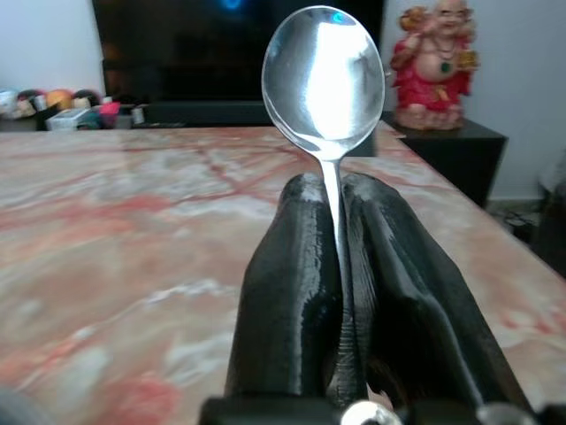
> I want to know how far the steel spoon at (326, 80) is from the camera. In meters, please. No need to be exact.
roughly 0.12m
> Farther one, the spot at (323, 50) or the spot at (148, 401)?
the spot at (148, 401)
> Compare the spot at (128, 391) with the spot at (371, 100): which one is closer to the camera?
the spot at (371, 100)
